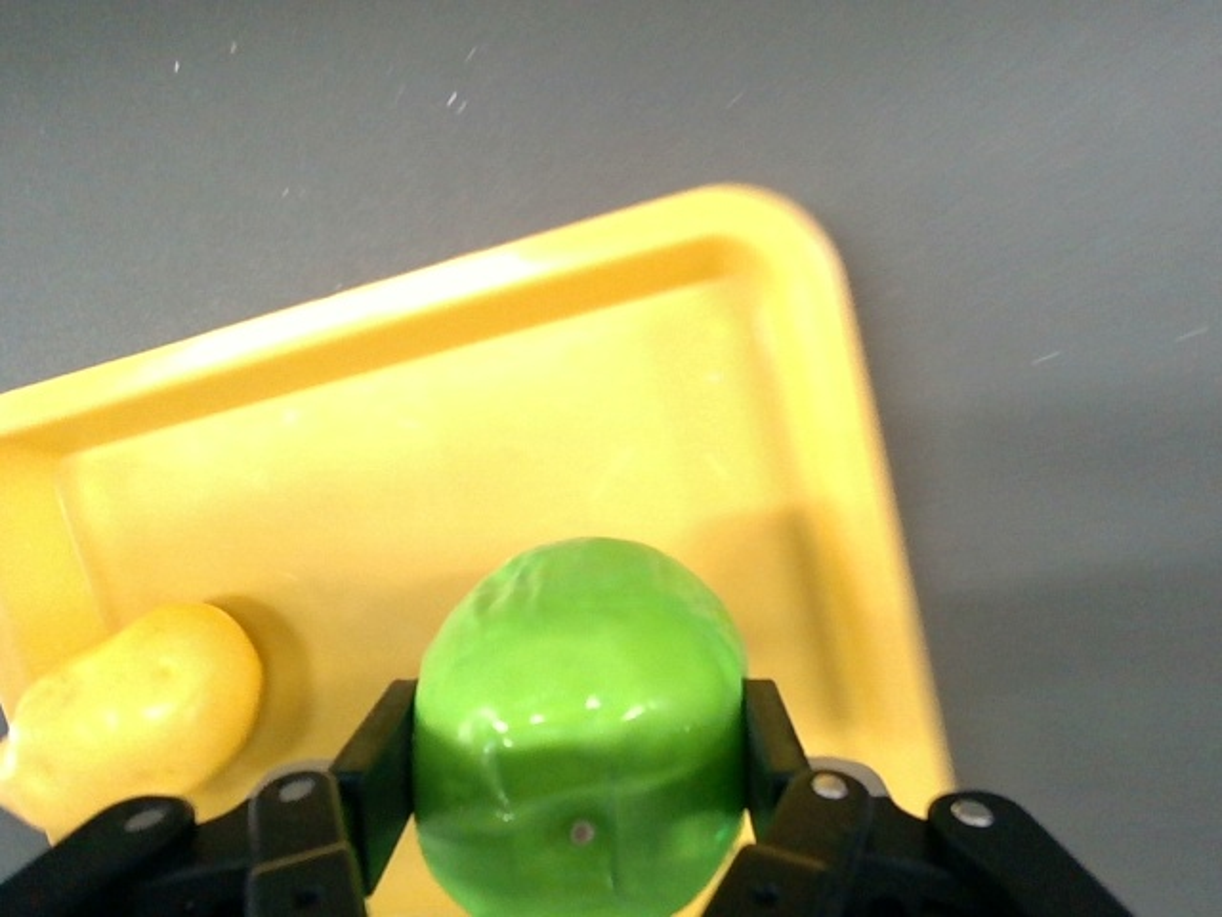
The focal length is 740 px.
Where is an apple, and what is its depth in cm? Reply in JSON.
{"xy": [577, 732], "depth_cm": 12.6}
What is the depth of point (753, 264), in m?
0.228
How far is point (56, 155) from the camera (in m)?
0.269
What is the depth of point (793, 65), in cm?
23.2
